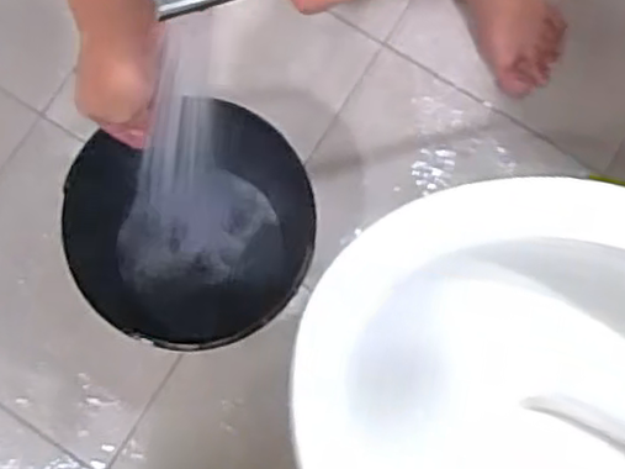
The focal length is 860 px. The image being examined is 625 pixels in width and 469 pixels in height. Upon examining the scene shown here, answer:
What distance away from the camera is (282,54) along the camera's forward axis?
3.441ft

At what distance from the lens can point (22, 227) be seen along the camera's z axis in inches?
39.17

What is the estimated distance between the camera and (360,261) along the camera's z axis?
60.3cm

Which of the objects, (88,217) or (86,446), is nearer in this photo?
(88,217)

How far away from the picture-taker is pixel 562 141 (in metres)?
1.047

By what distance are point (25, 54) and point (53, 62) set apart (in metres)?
0.043

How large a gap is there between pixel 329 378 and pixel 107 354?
454 mm

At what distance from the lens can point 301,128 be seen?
101.4cm

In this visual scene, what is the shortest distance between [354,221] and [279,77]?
0.679ft

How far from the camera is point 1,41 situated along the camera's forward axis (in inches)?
40.77

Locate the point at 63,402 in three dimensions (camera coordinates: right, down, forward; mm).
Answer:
(-281, 189, 965)

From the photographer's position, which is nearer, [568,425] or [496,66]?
[568,425]

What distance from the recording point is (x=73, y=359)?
38.38 inches

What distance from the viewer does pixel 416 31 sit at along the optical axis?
1.014 metres

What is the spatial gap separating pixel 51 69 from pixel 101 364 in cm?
35.8

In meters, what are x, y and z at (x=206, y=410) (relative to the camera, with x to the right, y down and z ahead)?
(-0.122, 0.198, 0.987)

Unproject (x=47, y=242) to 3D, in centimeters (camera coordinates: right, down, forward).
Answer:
(-31.1, 1.0, 99.0)

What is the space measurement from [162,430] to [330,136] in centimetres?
38.5

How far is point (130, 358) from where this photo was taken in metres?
0.976

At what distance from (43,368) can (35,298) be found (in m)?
0.080
